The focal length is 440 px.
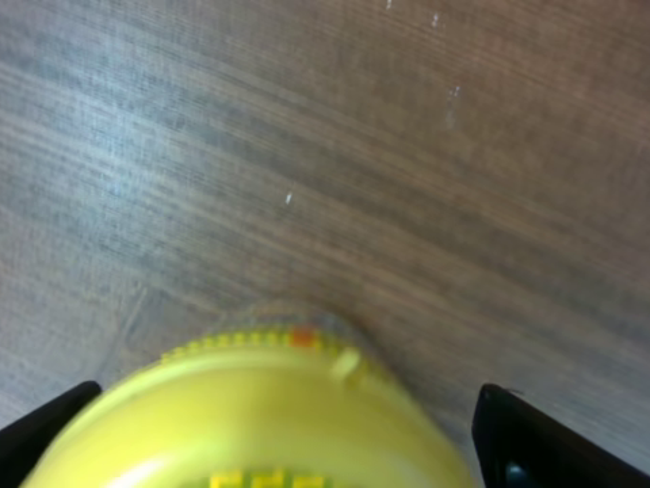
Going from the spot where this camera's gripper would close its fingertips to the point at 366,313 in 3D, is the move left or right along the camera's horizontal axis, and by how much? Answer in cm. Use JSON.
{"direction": "right", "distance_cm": 2.0}

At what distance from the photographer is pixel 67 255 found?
0.430ft

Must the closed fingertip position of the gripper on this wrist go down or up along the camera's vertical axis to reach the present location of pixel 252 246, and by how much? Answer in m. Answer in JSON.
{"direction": "up", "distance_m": 0.034}

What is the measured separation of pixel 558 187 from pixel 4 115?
174 mm

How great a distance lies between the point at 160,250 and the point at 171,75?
55 millimetres

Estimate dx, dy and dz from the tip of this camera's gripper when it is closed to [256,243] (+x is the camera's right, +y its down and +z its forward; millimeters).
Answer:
(-13, -35, 39)

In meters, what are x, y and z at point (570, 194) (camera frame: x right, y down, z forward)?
(0.073, -0.015, 0.137)

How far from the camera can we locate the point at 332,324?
0.436ft

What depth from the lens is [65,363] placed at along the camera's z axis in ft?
0.425

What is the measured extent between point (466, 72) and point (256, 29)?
66mm

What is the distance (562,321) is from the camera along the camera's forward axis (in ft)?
0.444

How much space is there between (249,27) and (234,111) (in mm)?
27

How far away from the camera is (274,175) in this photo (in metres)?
0.134

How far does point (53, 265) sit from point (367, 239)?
0.322 ft

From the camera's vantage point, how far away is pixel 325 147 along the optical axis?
13.5 centimetres

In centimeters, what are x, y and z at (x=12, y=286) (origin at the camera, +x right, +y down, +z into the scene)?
(-9.8, 1.3, 13.0)

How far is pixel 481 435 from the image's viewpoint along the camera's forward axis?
0.095 meters

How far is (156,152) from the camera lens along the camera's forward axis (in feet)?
0.437

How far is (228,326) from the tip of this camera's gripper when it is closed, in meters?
0.044

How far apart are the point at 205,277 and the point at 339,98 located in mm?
69

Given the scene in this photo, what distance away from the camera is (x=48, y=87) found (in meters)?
0.133

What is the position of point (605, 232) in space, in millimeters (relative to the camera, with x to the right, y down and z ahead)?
(83, -3, 137)
